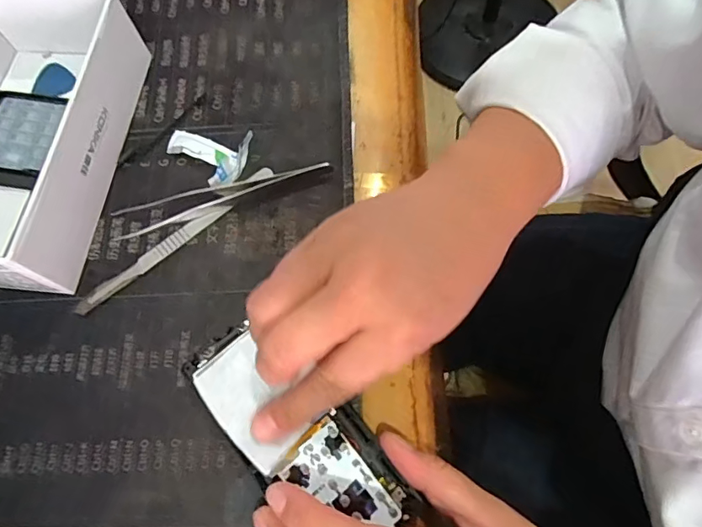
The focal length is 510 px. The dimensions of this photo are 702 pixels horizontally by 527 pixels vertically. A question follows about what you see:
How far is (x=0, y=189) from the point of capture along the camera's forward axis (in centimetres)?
30.7

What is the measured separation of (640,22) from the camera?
0.284 m

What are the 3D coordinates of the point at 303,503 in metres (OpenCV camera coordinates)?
(-0.019, 0.097, 0.204)

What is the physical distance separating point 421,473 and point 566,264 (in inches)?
14.46

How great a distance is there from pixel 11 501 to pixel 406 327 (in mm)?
216

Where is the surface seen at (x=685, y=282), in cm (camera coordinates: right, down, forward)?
(17.5, 1.0, 26.5)

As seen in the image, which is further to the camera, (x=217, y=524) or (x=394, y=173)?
(x=394, y=173)

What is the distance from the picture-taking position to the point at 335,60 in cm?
34.0

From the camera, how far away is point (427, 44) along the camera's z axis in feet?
4.205

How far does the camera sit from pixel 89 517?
0.245 metres

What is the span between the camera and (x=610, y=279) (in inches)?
20.32

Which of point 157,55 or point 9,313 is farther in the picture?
point 157,55

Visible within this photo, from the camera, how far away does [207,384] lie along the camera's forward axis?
0.811 feet

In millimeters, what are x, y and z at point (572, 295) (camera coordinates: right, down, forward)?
(234, 33, 533)

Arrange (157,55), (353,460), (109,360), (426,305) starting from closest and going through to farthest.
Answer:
(426,305), (353,460), (109,360), (157,55)

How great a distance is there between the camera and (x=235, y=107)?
0.328m

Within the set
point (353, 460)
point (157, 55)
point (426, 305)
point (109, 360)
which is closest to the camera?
point (426, 305)

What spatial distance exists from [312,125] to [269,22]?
0.092 m

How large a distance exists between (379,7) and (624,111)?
180 millimetres

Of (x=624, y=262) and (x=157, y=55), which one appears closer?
(x=157, y=55)

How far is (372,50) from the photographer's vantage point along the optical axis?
342 mm

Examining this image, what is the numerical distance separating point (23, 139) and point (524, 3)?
1.328m

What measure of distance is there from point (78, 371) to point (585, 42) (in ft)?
1.094
